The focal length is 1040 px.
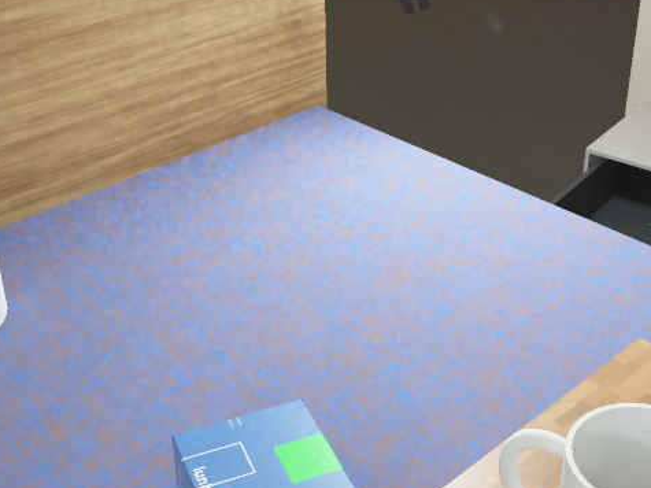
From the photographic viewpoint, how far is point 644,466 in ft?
1.770

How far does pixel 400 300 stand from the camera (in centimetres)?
76.3

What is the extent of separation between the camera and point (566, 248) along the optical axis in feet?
2.692

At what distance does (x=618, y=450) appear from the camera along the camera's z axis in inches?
21.12

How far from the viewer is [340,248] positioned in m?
0.827
